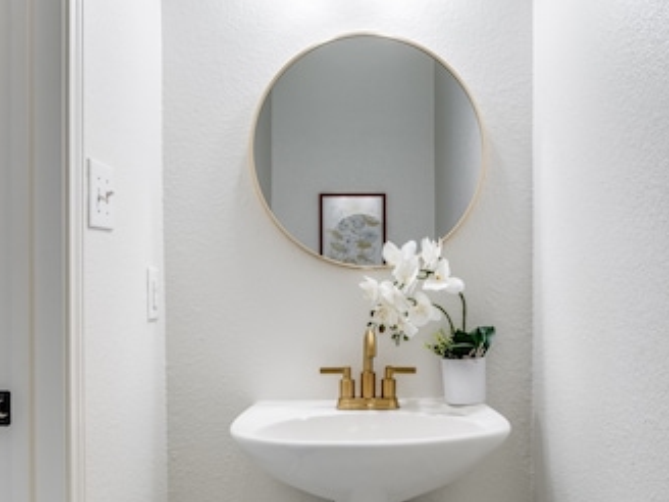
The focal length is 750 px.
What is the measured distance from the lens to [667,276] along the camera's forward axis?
105 cm

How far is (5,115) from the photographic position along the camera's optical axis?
117 cm

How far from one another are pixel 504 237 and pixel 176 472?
3.21 feet

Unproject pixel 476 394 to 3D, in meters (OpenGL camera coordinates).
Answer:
(0.33, -0.33, -1.70)

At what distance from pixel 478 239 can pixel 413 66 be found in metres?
0.45

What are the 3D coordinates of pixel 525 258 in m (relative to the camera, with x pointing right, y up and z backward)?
(0.47, -0.02, -1.82)

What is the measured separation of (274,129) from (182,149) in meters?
0.23

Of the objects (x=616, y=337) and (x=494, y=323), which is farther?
(x=494, y=323)

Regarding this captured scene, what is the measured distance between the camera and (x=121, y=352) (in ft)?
4.74

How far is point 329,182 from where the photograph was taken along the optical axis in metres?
1.84

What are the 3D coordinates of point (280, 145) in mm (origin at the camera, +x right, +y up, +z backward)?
(-130, 256, -1841)

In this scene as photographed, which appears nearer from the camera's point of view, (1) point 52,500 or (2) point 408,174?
(1) point 52,500

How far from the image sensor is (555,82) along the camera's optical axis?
1.61 meters

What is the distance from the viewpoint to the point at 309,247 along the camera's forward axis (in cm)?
183

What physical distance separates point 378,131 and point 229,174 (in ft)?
1.25

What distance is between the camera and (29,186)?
1.16m

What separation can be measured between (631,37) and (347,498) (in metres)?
1.00

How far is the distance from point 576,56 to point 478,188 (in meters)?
0.44

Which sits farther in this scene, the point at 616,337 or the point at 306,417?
the point at 306,417

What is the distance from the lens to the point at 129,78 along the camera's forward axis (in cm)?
156

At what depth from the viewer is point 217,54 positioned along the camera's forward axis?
72.6 inches
